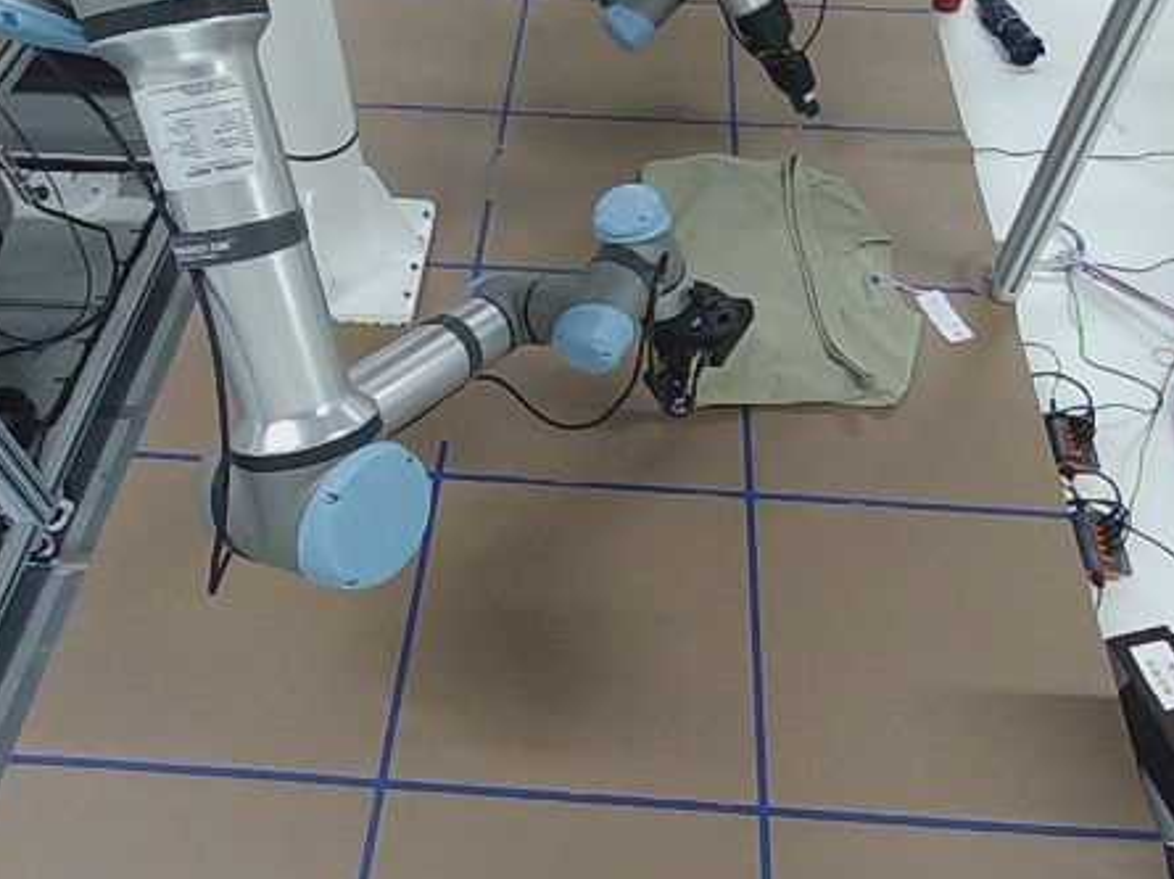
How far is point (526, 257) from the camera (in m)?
1.49
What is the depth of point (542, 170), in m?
1.62
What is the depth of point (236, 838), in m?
0.98
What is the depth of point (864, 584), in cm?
115.8
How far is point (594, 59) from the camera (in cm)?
179.8
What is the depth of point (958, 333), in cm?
139.6
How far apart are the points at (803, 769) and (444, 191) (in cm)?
106.3
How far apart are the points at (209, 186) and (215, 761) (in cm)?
63.7
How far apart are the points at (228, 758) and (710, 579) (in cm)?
57.6
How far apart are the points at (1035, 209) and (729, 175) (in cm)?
46.6
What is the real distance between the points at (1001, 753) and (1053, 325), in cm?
82.3
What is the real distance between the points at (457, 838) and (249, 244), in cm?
61.6
